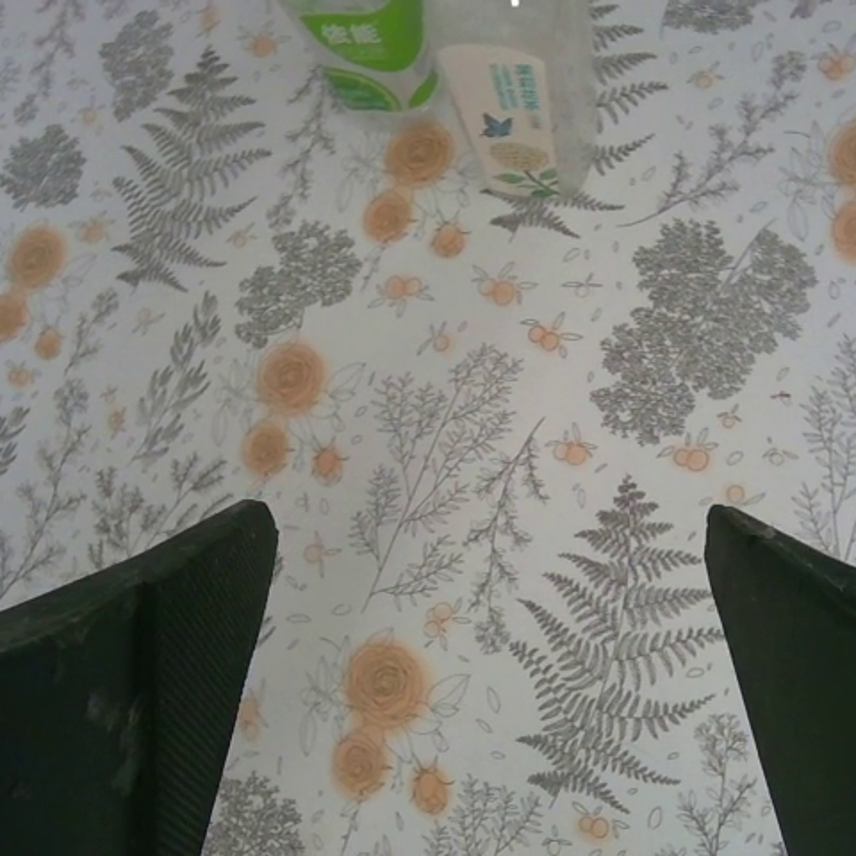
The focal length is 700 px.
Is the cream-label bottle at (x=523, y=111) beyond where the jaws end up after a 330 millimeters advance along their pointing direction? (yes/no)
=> no
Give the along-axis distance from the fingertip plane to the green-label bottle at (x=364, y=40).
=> approximately 26.1 centimeters
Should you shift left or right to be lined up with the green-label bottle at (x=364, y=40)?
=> left
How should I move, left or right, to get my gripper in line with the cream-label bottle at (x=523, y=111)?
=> right
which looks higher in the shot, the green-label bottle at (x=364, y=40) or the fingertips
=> the green-label bottle at (x=364, y=40)
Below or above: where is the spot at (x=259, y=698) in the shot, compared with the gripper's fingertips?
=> below
